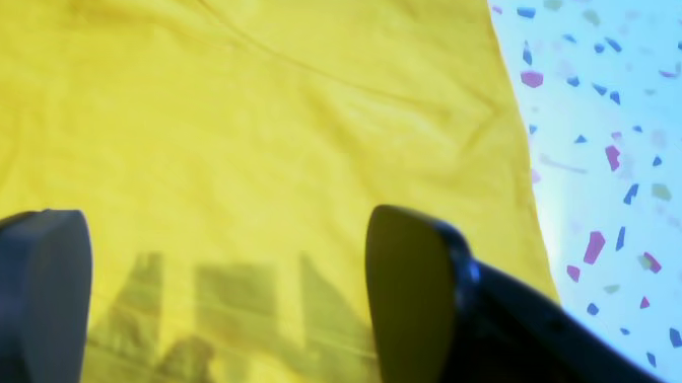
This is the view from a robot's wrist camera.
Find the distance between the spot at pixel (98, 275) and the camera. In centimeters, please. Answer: That's 23.6 centimeters.
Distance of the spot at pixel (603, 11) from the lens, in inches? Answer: That's 16.3 inches.
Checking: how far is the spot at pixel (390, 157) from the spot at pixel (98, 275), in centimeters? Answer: approx 16.3 centimeters
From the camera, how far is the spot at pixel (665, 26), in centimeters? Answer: It's 42.6 centimeters away.
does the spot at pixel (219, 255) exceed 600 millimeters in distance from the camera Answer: no
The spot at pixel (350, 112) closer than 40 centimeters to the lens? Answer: yes
